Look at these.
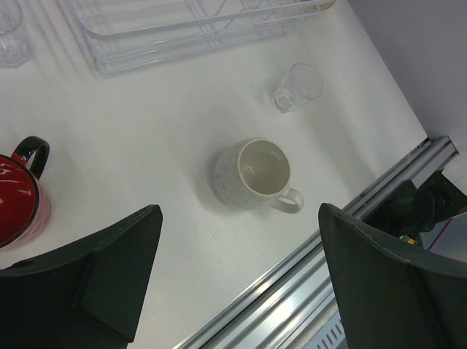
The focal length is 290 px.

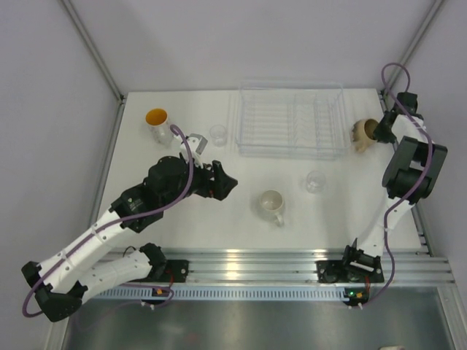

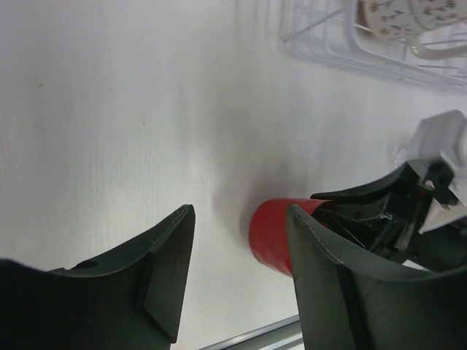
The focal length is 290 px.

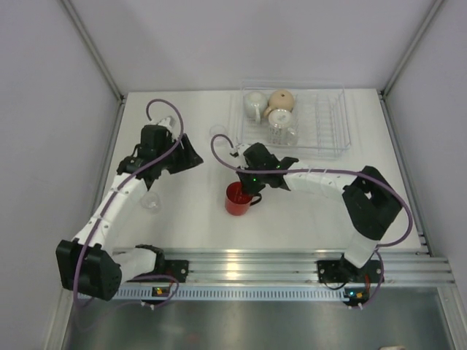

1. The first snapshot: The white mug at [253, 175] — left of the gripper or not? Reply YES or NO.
NO.
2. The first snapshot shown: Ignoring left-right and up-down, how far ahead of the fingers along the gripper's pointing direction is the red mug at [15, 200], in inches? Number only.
4
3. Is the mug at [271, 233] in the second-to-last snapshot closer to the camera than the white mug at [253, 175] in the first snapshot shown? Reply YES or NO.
YES.
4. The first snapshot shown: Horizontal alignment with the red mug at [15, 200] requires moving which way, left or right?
left
